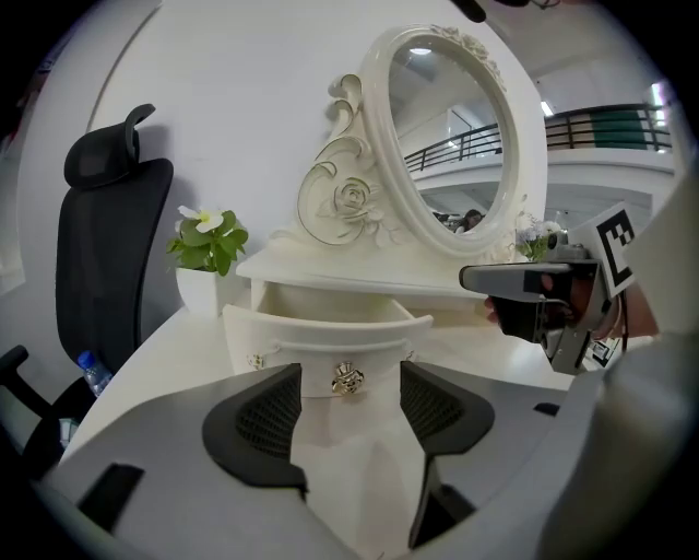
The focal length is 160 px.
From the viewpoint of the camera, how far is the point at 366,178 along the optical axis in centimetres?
25.0

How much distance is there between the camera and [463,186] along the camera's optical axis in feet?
9.157

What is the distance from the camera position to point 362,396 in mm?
136

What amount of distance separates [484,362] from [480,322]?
17.7 cm

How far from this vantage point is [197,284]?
0.160 metres

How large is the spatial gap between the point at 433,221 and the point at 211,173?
478mm

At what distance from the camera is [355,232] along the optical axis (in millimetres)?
272

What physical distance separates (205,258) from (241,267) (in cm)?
5.9

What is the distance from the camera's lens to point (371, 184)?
25.5 cm

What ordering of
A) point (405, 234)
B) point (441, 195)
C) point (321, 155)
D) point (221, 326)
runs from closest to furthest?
point (221, 326)
point (321, 155)
point (405, 234)
point (441, 195)

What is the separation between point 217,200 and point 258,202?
0.374 feet

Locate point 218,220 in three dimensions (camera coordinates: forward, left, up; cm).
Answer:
(14.6, 14.2, 6.4)

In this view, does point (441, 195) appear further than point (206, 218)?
Yes

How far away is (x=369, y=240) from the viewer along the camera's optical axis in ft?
0.940

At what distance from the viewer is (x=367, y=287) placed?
162mm

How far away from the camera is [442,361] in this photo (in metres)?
0.207

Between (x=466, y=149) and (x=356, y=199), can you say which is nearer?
(x=356, y=199)

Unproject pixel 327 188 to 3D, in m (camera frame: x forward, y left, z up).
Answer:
(0.238, 0.035, 0.141)

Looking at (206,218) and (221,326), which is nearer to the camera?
(206,218)

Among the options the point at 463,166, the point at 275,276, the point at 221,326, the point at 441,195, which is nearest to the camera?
the point at 275,276

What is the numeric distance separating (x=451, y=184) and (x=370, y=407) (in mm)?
4158

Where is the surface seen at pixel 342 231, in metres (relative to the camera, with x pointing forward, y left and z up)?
(0.267, 0.012, 0.079)

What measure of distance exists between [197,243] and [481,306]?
0.604 metres
